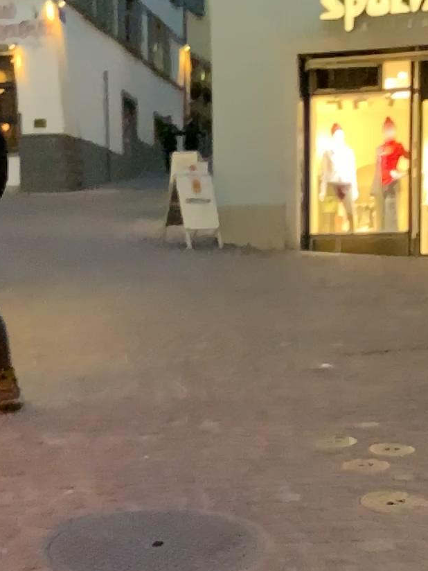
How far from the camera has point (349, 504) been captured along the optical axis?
3.88 metres

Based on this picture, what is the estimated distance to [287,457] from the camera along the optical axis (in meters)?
4.47

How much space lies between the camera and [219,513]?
3786 millimetres

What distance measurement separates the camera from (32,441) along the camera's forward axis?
4.75 metres

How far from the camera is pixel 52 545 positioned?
11.5ft
